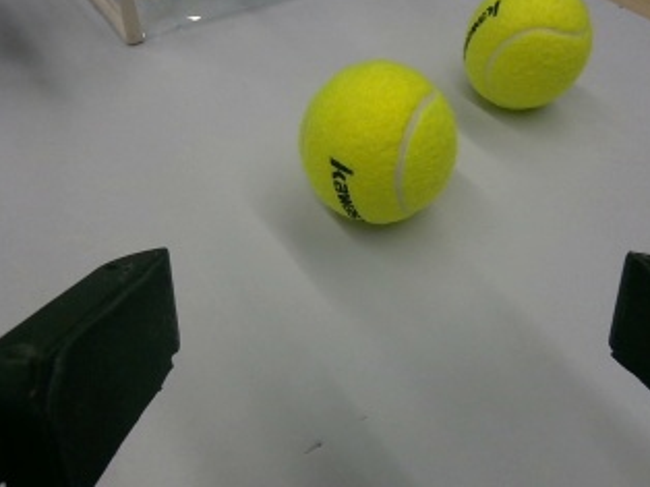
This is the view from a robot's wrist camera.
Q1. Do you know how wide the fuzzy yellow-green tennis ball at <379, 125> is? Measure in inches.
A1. About 2.4 inches.

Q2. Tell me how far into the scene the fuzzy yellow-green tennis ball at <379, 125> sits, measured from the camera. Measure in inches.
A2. I'd say 6.3 inches.

